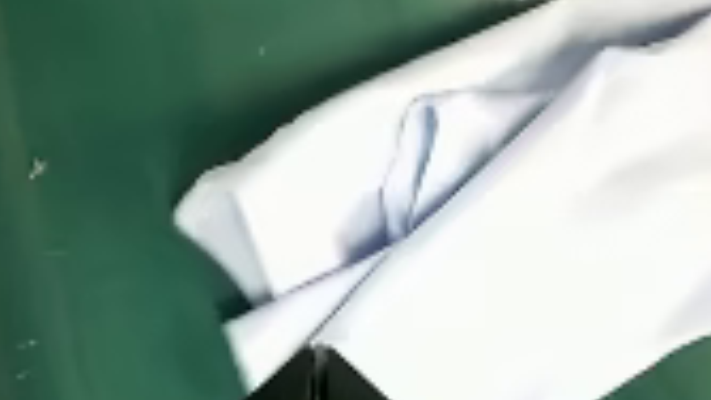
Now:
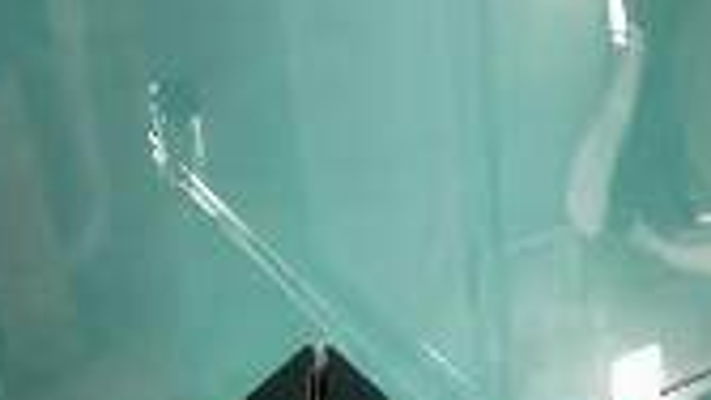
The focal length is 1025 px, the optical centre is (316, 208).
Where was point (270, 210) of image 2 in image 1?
out of view
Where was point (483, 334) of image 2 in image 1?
out of view
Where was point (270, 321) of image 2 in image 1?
out of view
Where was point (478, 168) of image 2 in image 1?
out of view
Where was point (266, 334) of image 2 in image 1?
out of view
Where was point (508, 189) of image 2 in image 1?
out of view
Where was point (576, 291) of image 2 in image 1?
out of view
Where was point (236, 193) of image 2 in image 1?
out of view
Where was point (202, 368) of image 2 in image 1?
out of view
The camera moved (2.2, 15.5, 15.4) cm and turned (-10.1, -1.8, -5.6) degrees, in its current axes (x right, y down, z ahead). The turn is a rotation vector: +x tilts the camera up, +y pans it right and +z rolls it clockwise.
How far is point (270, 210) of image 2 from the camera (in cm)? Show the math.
Same point in image 1: out of view, so can't triangulate
Depth ≈ 33.0 cm
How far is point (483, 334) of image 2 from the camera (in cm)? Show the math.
Same point in image 1: out of view, so can't triangulate
Depth ≈ 38.5 cm
